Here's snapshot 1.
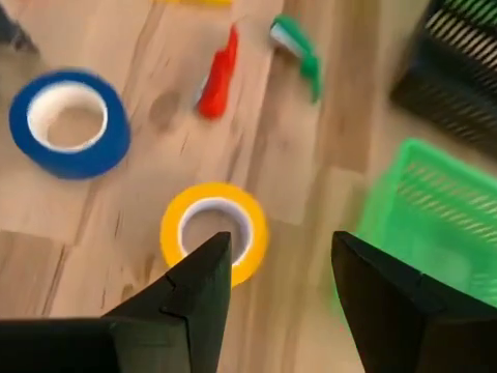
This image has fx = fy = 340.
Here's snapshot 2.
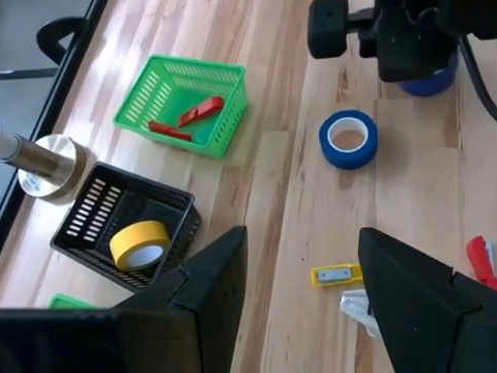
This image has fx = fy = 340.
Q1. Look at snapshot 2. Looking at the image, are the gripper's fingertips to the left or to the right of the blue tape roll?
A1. left

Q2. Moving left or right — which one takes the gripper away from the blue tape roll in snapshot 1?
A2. right

